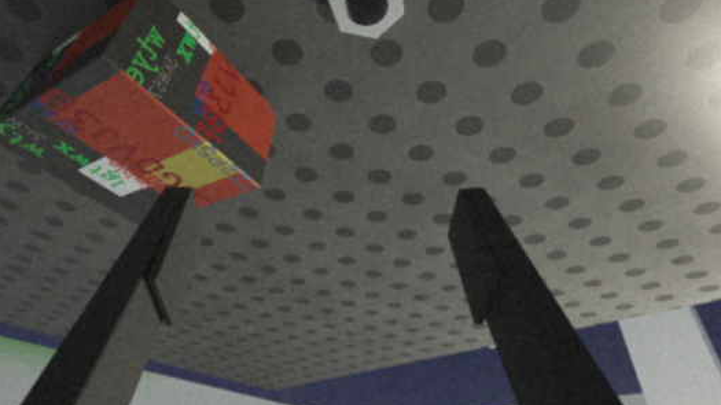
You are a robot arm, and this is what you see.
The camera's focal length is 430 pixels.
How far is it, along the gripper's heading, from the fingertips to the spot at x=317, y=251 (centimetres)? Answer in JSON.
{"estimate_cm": 14.3}
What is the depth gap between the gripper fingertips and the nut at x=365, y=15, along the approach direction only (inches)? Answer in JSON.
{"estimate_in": 3.3}
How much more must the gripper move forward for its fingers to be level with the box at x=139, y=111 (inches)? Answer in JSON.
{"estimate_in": 2.0}
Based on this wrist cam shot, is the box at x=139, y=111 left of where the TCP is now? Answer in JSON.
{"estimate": true}
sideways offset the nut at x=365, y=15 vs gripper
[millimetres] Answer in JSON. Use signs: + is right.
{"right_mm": 16}
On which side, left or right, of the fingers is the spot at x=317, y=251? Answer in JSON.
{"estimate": "left"}
